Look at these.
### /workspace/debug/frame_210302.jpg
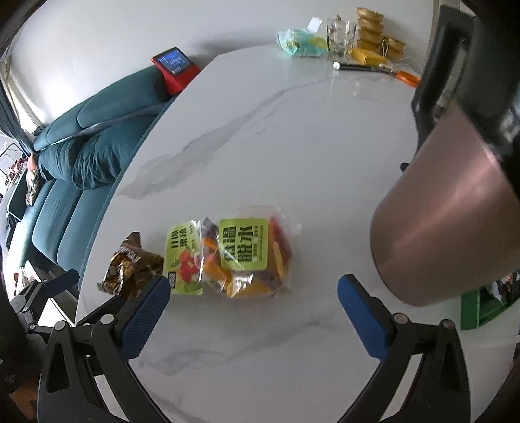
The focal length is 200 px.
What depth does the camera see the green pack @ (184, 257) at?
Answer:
approx. 17.5 cm
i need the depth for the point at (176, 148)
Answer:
approx. 29.7 cm
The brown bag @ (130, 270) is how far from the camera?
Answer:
approx. 16.3 cm
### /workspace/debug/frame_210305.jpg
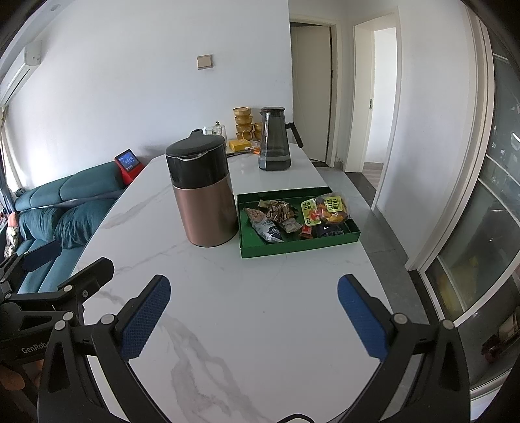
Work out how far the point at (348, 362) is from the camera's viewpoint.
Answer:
approx. 25.0 cm
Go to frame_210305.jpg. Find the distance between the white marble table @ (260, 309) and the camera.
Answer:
approx. 35.1 cm
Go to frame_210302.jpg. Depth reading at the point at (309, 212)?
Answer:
approx. 21.6 cm
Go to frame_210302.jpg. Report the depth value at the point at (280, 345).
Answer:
approx. 15.8 cm
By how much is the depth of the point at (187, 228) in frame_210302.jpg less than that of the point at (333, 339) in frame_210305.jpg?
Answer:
10.6 cm
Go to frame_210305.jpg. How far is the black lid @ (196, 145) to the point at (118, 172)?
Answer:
approx. 96.2 cm
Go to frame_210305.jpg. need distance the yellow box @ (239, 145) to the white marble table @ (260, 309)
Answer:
approx. 81.0 cm
